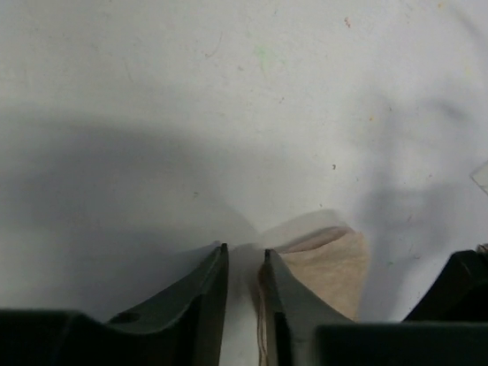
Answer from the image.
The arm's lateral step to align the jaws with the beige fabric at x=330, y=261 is 2 inches to the right.
